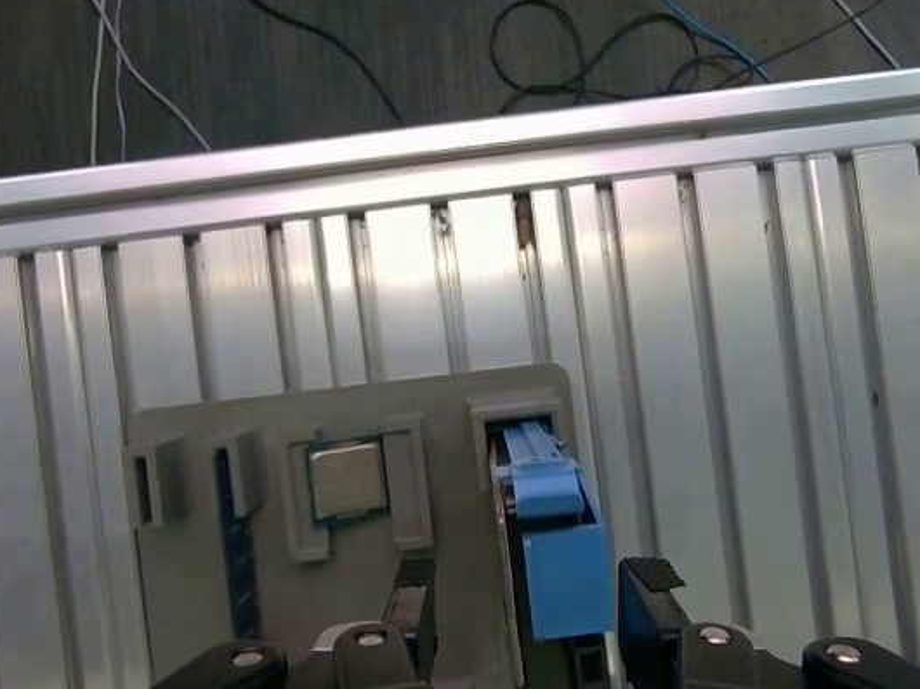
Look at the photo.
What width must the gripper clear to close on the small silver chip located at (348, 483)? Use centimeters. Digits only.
3.1
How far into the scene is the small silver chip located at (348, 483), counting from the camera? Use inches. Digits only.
12.2
